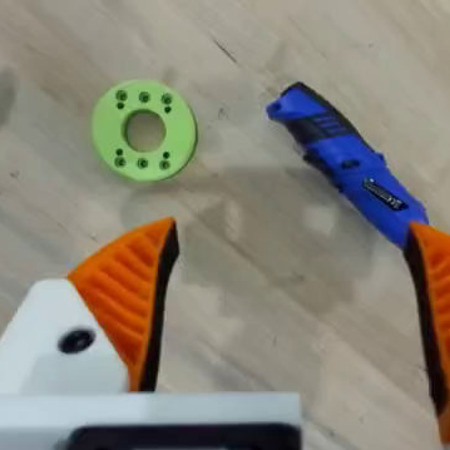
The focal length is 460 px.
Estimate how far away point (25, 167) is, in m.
0.408
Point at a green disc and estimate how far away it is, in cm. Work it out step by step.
Pixel: (144, 132)
Opposite edges: (93, 130), (194, 130)
Size in pixels = 194 - 93 = 101 px
Actual size: about 8.7 cm
Distance = focal length * actual size / size in pixels = 460 * 8.7 / 101 = 39.6 cm
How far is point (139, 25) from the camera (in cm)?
41.5
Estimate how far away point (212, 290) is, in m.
0.450
